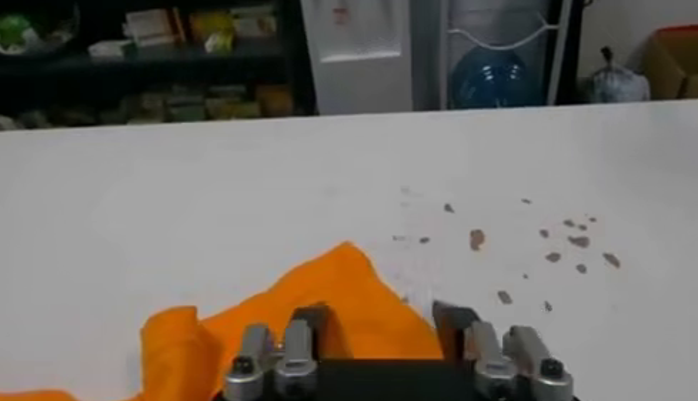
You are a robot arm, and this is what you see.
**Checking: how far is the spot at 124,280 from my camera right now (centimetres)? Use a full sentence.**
Along the camera's viewing axis, the spot at 124,280 is 28cm out.

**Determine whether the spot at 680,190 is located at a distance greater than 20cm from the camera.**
yes

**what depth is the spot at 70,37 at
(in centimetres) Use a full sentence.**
The range from the camera to the spot at 70,37 is 167cm.

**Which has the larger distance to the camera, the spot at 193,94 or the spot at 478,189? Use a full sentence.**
Of the spot at 193,94 and the spot at 478,189, the camera is farther from the spot at 193,94.

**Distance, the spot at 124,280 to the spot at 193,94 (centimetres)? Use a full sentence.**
The spot at 124,280 and the spot at 193,94 sit about 163cm from each other.

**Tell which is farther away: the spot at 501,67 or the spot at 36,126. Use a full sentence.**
In this photo, of the spot at 501,67 and the spot at 36,126, the more distant one is the spot at 36,126.

